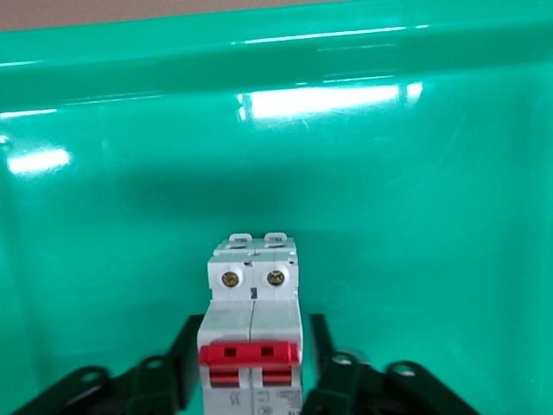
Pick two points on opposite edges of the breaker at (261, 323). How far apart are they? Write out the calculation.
Real size ≈ 3.5 cm
Edge pixels: (202, 323), (301, 323)
Size in pixels = 301 − 202 = 99 px
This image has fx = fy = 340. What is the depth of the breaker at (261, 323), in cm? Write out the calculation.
Distance = focal length × real size ÷ size in pixels = 340 × 3.5 ÷ 99 = 12.0 cm
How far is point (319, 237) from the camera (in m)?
0.170
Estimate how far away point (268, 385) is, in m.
0.114
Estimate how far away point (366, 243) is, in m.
0.171
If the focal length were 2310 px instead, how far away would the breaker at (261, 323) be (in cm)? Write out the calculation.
Distance = focal length × real size ÷ size in pixels = 2310 × 3.5 ÷ 99 = 81.7 cm
